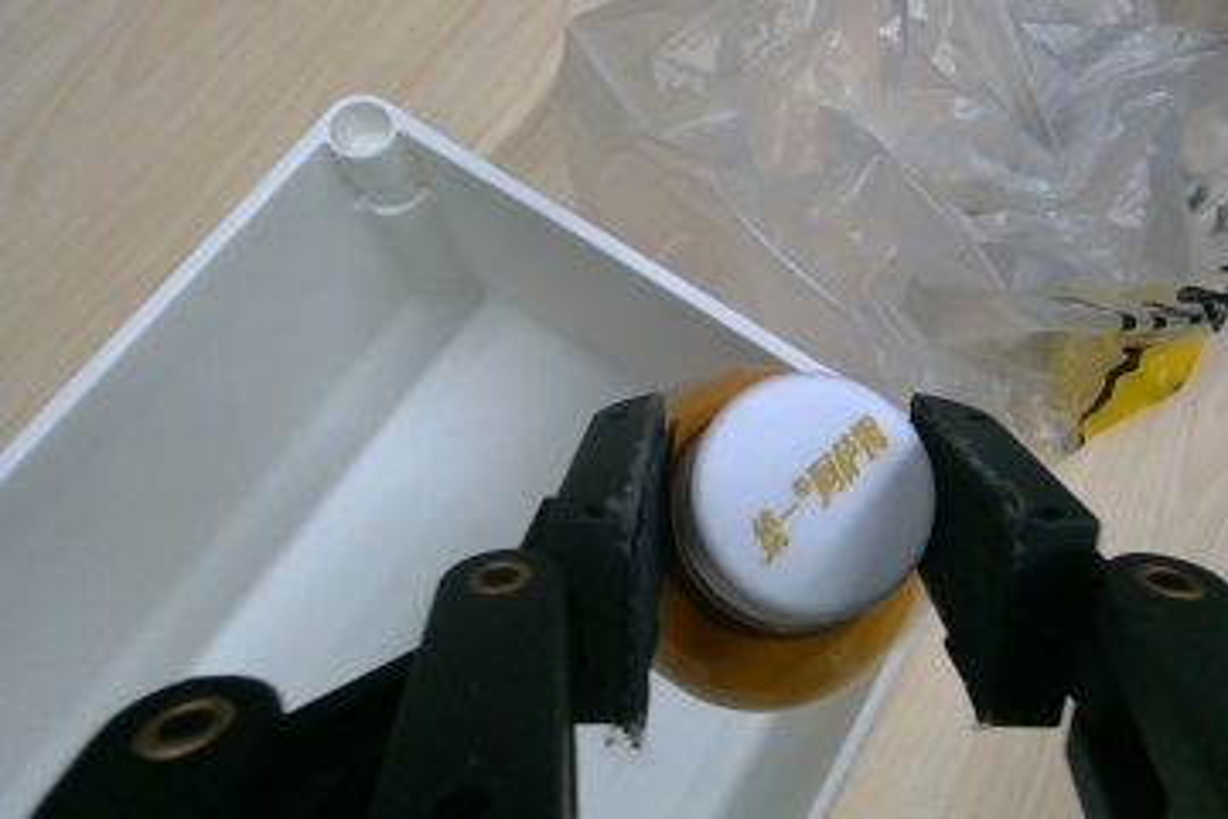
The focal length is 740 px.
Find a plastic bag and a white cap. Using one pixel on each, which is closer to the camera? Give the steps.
Plastic bag: pixel (967, 179), depth ≈ 20.8 cm
White cap: pixel (806, 503), depth ≈ 8.4 cm
Compare the depths: 8.4 < 20.8
Answer: white cap
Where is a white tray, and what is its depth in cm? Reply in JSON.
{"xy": [308, 435], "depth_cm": 24.2}
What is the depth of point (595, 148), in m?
0.19
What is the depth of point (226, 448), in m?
0.22
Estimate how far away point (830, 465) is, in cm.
8.6
